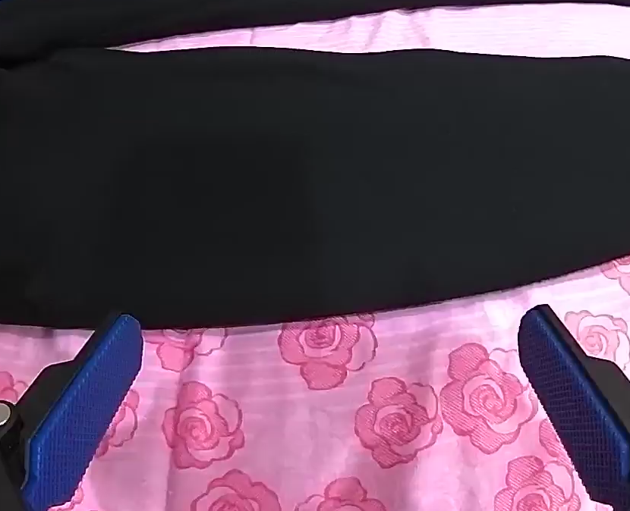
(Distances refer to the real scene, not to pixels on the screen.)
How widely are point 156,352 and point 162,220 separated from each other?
2.43 inches

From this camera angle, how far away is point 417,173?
0.696ft

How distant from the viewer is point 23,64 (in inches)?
11.25

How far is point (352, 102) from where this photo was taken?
240 millimetres

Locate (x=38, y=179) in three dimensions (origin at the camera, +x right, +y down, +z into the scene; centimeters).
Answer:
(-15.2, -3.7, 22.5)

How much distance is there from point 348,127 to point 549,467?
180 millimetres

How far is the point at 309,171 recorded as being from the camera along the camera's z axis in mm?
216

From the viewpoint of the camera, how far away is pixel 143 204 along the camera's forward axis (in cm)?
21.2

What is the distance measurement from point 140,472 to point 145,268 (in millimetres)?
86

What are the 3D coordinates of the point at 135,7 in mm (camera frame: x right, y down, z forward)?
(-134, -177, 292)

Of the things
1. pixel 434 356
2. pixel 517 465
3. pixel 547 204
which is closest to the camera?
pixel 517 465

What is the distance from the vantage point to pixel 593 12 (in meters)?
0.306

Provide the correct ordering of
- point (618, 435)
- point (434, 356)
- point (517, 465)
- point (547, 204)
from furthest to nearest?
point (547, 204), point (434, 356), point (517, 465), point (618, 435)

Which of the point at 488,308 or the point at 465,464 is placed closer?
the point at 465,464

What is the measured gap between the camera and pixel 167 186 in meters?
0.217

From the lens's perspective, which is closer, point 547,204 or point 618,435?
point 618,435

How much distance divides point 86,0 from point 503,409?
38.1 cm

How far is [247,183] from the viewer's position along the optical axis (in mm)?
215

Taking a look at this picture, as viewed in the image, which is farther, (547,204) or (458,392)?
(547,204)

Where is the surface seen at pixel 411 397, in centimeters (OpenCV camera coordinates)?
(3.4, 5.2, 16.3)

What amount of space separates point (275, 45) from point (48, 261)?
0.654 feet

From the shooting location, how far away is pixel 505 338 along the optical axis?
17.1 centimetres

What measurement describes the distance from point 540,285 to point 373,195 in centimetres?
8.3
